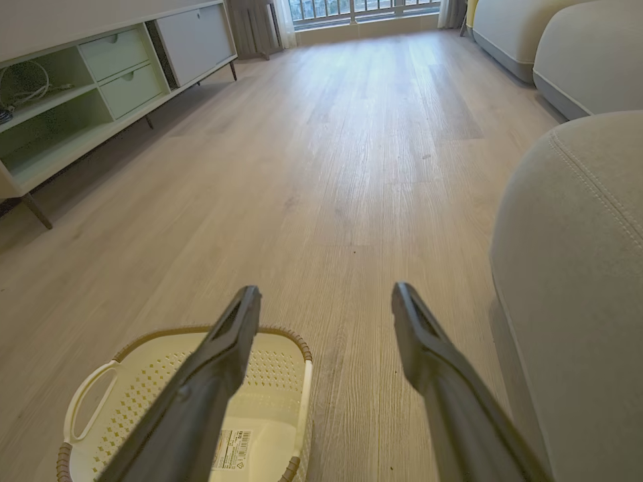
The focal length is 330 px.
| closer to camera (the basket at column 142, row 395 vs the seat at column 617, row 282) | seat |
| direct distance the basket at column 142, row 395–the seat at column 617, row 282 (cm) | 60.4 |
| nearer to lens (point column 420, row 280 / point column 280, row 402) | point column 280, row 402 |
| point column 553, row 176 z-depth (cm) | 38.9 |
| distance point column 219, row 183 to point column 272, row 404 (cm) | 89.6 |
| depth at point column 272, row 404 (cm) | 52.9 |
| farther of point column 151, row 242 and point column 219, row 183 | point column 219, row 183 |
